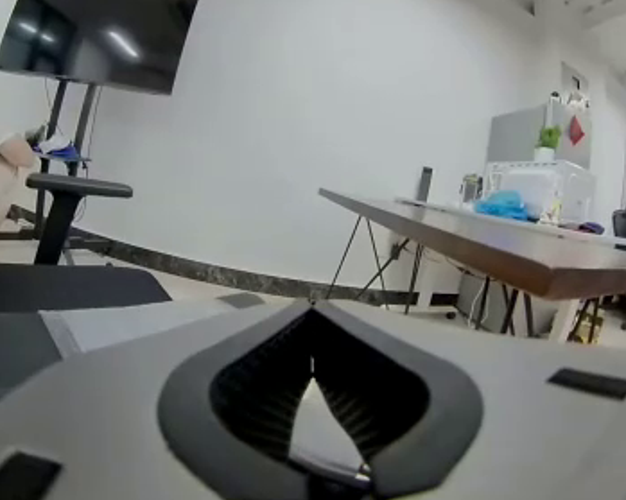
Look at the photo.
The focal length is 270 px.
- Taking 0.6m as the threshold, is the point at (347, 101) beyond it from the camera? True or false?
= true
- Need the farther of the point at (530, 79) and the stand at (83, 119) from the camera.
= point at (530, 79)
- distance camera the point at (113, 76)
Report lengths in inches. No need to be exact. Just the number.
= 34
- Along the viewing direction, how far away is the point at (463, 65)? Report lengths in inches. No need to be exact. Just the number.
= 58
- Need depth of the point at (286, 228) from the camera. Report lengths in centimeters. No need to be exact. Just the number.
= 157
